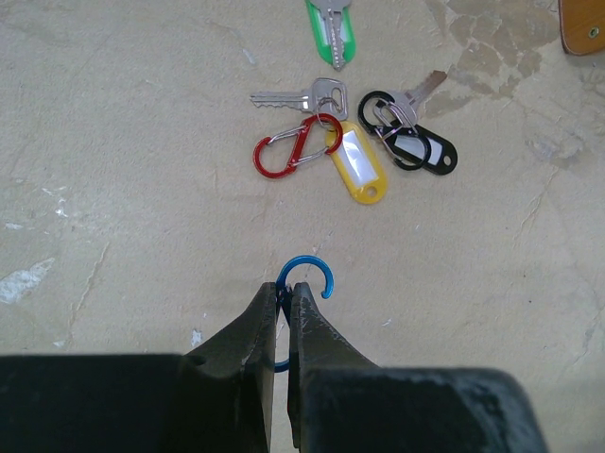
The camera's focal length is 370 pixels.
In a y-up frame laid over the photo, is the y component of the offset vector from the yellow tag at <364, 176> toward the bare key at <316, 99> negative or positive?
positive
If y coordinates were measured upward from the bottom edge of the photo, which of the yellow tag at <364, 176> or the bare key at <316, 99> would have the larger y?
the bare key
